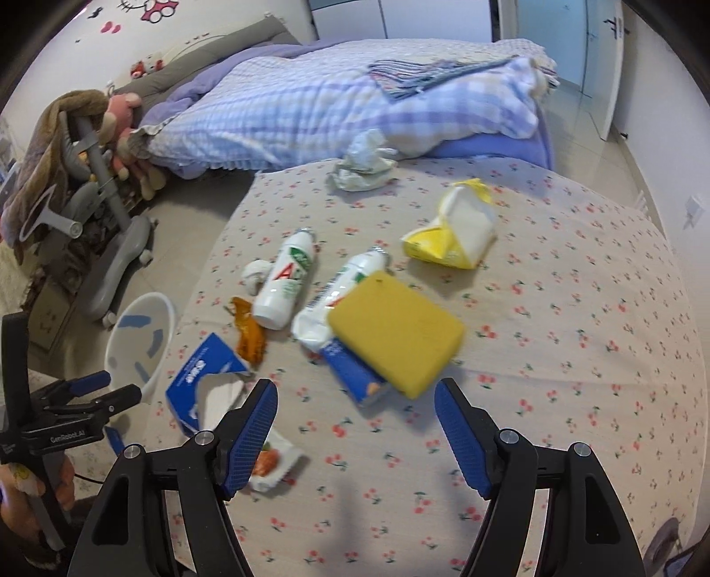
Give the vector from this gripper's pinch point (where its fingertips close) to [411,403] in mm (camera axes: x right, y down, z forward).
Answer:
(42, 36, 78)

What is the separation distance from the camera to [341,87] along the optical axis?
376 millimetres

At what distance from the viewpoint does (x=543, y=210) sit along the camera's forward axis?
0.279m

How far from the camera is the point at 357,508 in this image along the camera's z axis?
0.172 metres

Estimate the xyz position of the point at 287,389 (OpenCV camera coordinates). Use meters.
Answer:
(-0.062, 0.068, 0.232)

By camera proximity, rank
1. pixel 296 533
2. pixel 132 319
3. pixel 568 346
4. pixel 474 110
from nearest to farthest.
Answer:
pixel 296 533
pixel 568 346
pixel 474 110
pixel 132 319

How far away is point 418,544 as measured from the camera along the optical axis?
14.9cm

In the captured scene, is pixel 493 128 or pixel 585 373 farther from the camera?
pixel 493 128

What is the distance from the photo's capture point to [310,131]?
1.423 feet

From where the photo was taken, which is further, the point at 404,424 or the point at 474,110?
the point at 474,110

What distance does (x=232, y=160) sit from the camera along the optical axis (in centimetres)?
62.1

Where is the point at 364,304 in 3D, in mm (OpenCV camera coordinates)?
(5, -6, 196)

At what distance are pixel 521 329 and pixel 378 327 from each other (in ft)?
0.459

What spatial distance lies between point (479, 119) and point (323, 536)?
1.518 feet

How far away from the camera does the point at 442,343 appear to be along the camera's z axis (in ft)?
0.554

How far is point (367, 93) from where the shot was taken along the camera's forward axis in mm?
344

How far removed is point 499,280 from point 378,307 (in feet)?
0.462

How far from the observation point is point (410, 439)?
0.194m

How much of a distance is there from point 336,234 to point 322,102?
315 millimetres

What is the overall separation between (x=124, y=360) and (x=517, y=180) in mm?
695

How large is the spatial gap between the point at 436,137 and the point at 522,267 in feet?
0.674

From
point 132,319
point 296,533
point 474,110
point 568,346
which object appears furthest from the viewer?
point 132,319

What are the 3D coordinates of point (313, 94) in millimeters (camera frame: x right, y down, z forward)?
(-85, -426, 405)

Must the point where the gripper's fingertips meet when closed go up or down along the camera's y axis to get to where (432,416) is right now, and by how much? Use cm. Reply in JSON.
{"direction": "down", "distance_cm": 4.6}

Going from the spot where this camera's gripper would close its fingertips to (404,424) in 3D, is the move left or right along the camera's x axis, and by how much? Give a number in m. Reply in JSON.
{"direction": "right", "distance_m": 0.036}

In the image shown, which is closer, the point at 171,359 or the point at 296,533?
the point at 296,533

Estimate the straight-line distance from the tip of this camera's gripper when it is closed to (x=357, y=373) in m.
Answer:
0.072
